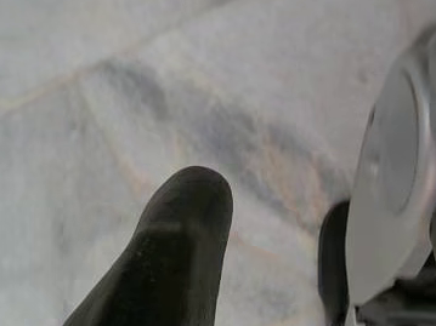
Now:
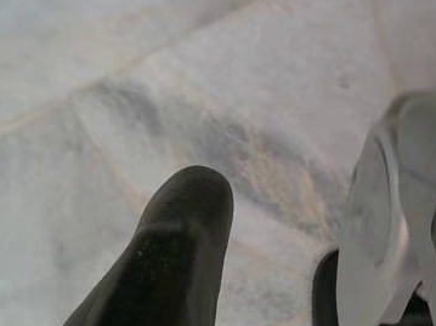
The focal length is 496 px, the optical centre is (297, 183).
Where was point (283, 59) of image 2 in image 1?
[299, 48]
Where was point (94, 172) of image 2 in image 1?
[97, 155]
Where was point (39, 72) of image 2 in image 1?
[46, 47]
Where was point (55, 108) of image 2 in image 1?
[60, 86]
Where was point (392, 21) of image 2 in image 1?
[421, 11]
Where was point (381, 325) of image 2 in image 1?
moved
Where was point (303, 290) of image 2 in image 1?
[301, 291]
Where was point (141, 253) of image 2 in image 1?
on the gripper
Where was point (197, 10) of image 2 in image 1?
out of view
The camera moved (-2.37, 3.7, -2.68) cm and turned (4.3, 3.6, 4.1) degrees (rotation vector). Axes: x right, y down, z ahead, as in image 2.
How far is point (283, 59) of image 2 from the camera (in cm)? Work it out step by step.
Same point in image 1: (299, 48)
Lens distortion: small
With the camera's turn undone = (299, 48) rotated by (-4.3, -3.6, -4.1) degrees = (260, 88)
Parallax in y = 88 − 59 = 29 px
Pixels from centre = 88 − 183 = -95 px
Depth = (focal length × move down − pixels from centre × move ahead) ÷ parallax = (496 × 3.7 − (-95) × (-2.68)) ÷ 29 = (1835.2 − 254.6) ÷ 29 = 1580.6 ÷ 29 = 54.5 cm
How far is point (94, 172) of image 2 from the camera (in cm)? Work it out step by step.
Same point in image 1: (97, 155)
Lens distortion: small
With the camera's turn undone = (97, 155) rotated by (-4.3, -3.6, -4.1) degrees = (60, 208)
Parallax in y = 208 − 172 = 36 px
Pixels from centre = 208 − 183 = 25 px
Depth = (focal length × move down − pixels from centre × move ahead) ÷ parallax = (496 × 3.7 − 25 × (-2.68)) ÷ 36 = (1835.2 − (-67)) ÷ 36 = 1902.2 ÷ 36 = 52.8 cm
